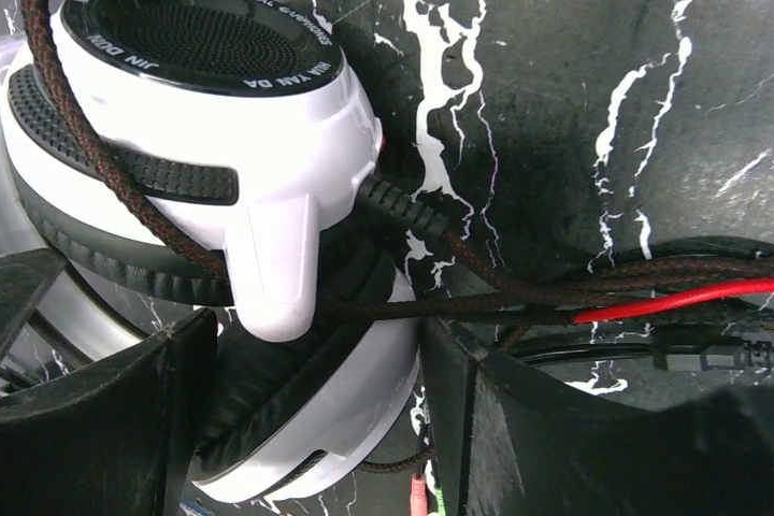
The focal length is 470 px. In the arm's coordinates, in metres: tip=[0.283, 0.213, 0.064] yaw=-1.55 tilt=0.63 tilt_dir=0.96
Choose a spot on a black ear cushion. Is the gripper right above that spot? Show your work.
Black ear cushion: pixel (268, 375)
Where the gripper would land: (315, 317)
Error right in the image ≈ 0.008 m, after correcting for the viewing angle (in raw pixels, the point is left of the landing spot)
Error up in the image ≈ 0.009 m, after correcting for the viewing angle (in raw pixels, the point is below the landing spot)
Image right, in the arm's axes = (cos(yaw), sin(yaw)) = (cos(-1.55), sin(-1.55)) = (0.021, -1.000)
Image up, in the arm's axes = (-sin(yaw), cos(yaw)) = (1.000, 0.021)
Move = error right × image right + error up × image up = 0.008 × (0.021, -1.000) + 0.009 × (1.000, 0.021) = (0.009, -0.008) m
Target = tip + move = (0.283, 0.213) + (0.009, -0.008) = (0.292, 0.205) m
Distance to move = √(0.009² + (-0.008)²) = 0.012 m
Lined up (within 0.02 m)? 0.012 < 0.02, so yes
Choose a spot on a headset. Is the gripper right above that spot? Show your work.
Headset: pixel (217, 86)
Where the gripper would land: (315, 317)
Error right in the image ≈ -0.014 m
Error up in the image ≈ 0.072 m
Image right, in the arm's axes = (cos(yaw), sin(yaw)) = (cos(-1.55), sin(-1.55)) = (0.021, -1.000)
Image up, in the arm's axes = (-sin(yaw), cos(yaw)) = (1.000, 0.021)
Move = error right × image right + error up × image up = -0.014 × (0.021, -1.000) + 0.072 × (1.000, 0.021) = (0.072, 0.016) m
Target = tip + move = (0.283, 0.213) + (0.072, 0.016) = (0.355, 0.229) m
Distance to move = √(0.072² + 0.016²) = 0.074 m
Lined up (within 0.02 m)? 0.074 ≥ 0.02, so no
